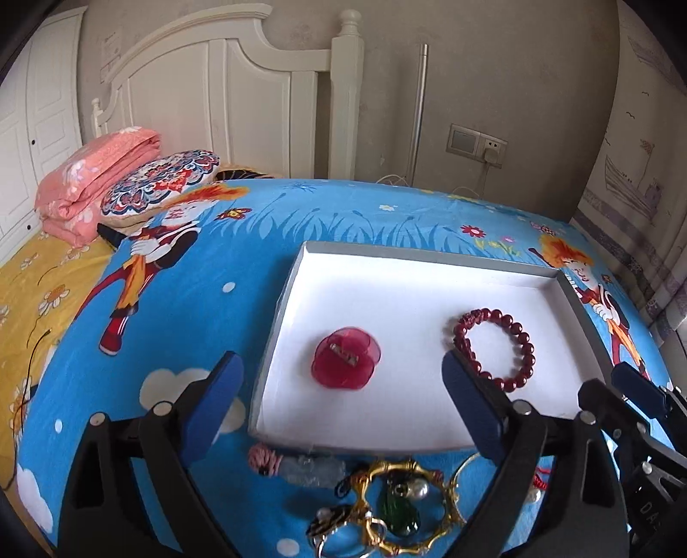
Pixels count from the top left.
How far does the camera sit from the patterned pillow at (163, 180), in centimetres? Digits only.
47.8
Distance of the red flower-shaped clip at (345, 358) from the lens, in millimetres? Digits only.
155
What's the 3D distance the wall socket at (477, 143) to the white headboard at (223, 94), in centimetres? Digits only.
79.6
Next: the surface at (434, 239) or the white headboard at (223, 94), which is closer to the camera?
surface at (434, 239)
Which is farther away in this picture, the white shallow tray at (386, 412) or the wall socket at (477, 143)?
wall socket
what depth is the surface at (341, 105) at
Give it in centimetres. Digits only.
58.5
